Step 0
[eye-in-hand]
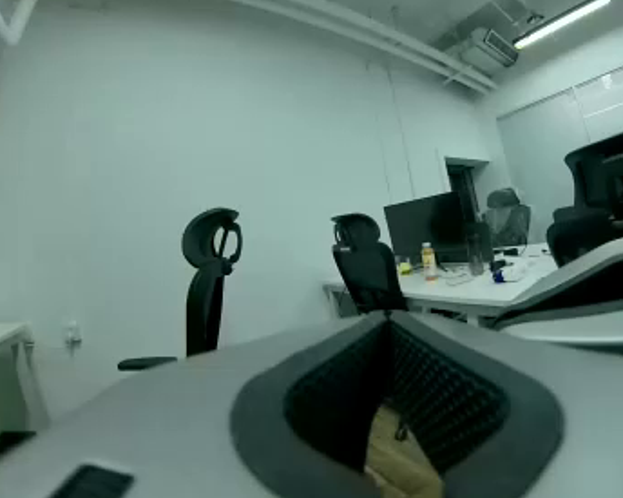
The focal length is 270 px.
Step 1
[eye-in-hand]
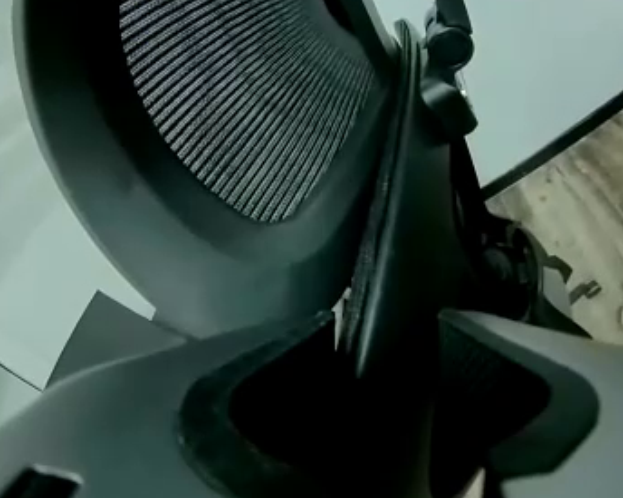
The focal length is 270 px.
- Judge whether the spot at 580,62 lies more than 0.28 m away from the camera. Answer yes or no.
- yes
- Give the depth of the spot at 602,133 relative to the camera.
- 0.65 m
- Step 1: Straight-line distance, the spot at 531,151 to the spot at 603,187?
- 0.35 m
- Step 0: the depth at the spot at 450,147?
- 2.68 m
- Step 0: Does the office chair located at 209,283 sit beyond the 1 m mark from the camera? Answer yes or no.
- no
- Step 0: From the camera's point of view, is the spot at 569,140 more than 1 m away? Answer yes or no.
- yes
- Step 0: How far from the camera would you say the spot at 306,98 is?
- 2.00 m
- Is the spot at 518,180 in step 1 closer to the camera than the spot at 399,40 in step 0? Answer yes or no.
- yes
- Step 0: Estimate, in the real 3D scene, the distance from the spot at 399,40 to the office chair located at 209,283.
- 2.58 m
